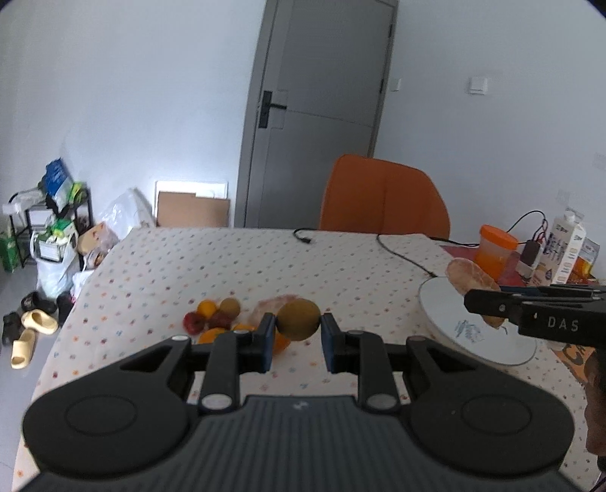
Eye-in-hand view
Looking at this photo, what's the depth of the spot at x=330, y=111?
approximately 162.0 cm

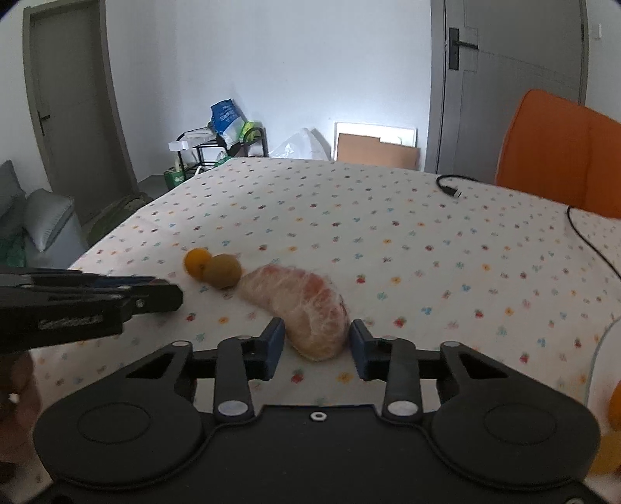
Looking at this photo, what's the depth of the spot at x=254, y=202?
approximately 32.0 cm

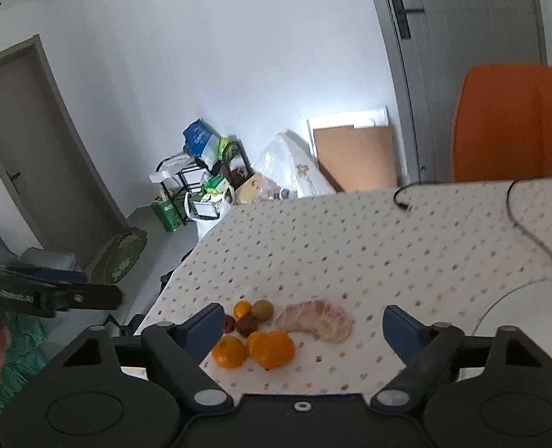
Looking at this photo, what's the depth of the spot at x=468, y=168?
approximately 54.4 cm

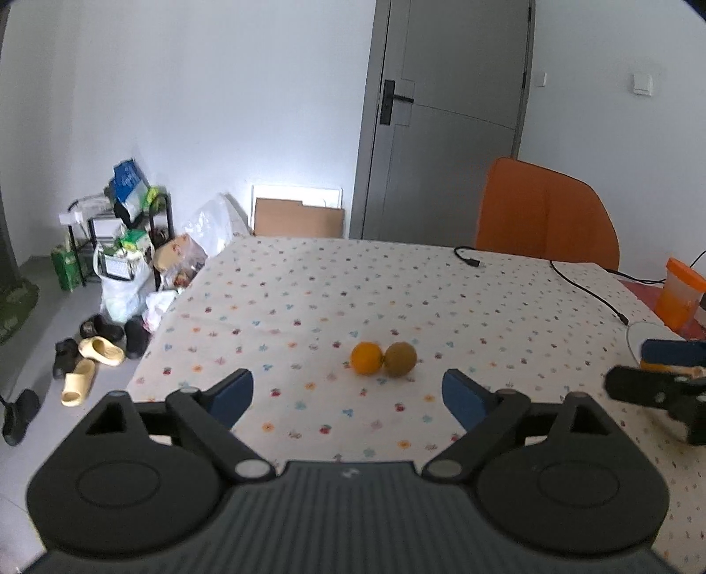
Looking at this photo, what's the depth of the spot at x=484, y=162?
approximately 156.9 cm

